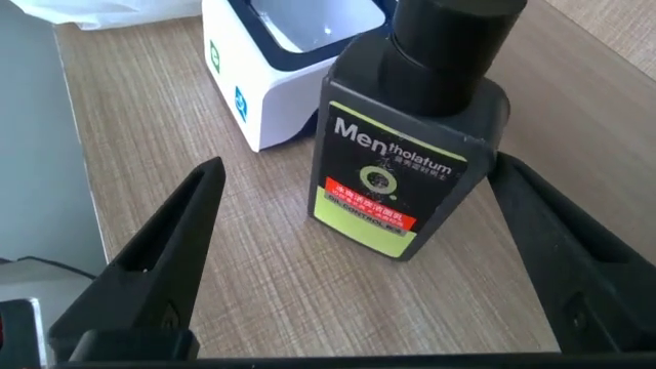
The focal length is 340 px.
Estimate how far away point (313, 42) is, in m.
0.198
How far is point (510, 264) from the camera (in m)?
0.194
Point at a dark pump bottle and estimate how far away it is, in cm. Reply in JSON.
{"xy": [413, 109], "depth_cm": 10.8}
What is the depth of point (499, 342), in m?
0.170
